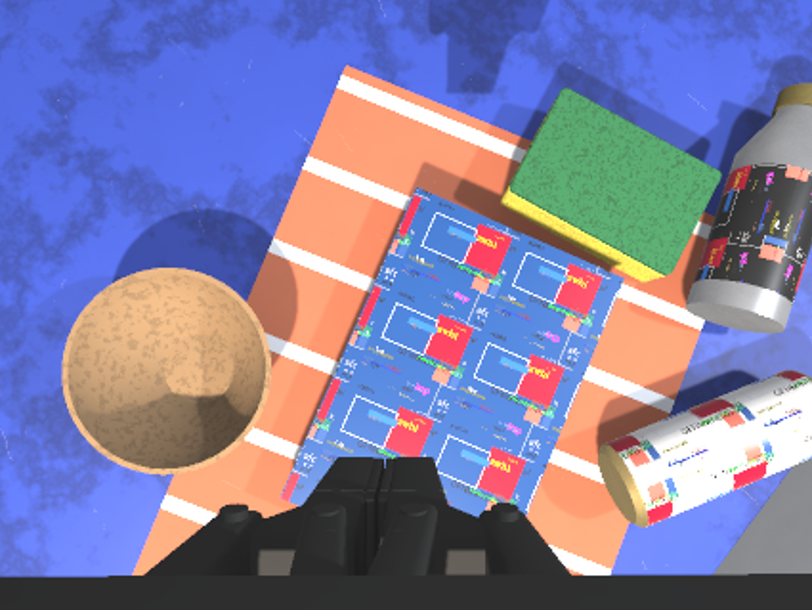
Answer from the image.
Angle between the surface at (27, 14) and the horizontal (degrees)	0°
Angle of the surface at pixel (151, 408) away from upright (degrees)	38°
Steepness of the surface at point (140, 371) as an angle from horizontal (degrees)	51°
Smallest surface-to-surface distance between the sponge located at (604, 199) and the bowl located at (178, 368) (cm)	16.8 cm
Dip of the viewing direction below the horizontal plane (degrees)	84°
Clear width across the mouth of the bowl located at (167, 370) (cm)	10.8 cm
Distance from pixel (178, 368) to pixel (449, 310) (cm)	17.8 cm
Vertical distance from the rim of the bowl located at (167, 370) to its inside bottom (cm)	4.9 cm
